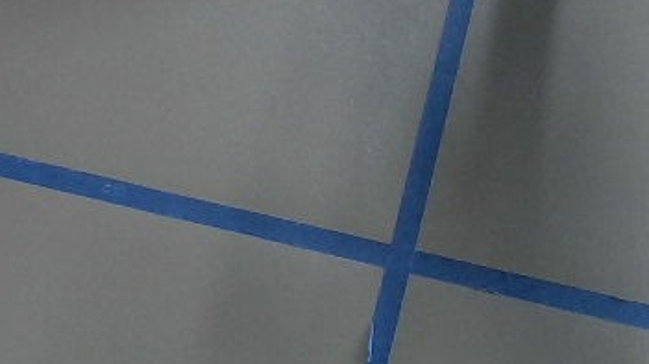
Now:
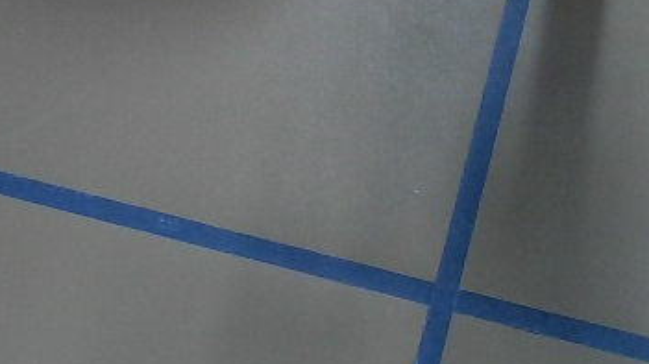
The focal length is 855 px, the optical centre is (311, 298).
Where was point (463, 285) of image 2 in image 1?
[419, 246]
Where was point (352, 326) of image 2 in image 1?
[305, 290]
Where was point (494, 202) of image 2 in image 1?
[450, 160]
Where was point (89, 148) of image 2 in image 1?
[32, 112]
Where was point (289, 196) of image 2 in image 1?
[239, 158]
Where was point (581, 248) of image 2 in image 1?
[539, 206]
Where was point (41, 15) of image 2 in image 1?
out of view
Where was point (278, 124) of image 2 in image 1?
[227, 84]
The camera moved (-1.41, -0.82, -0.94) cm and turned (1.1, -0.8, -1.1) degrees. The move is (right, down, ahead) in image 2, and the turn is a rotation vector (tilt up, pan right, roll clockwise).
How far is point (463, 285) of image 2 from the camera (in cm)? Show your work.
Match in image 1: (419, 246)
Lens distortion: small
Corrected for the turn = (419, 246) rotated by (-1.1, 0.8, 1.1) degrees = (432, 265)
Parallax in x = 432 - 463 = -31 px
Pixels from centre = 432 - 311 = 121 px
Depth = (focal length · move right - pixels from centre · move ahead) / parallax = (855 · (-1.41) - 121 · (-0.94)) / (-31) = (-1205.55 - (-113.74)) / (-31) = -1091.81 / (-31) = 35.2 cm
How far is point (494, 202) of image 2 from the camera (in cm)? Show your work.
Match in image 1: (450, 160)
Lens distortion: small
Corrected for the turn = (450, 160) rotated by (-1.1, 0.8, 1.1) degrees = (464, 179)
Parallax in x = 464 - 494 = -30 px
Pixels from centre = 464 - 311 = 153 px
Depth = (focal length · move right - pixels from centre · move ahead) / parallax = (855 · (-1.41) - 153 · (-0.94)) / (-30) = (-1205.55 - (-143.82)) / (-30) = -1061.73 / (-30) = 35.4 cm
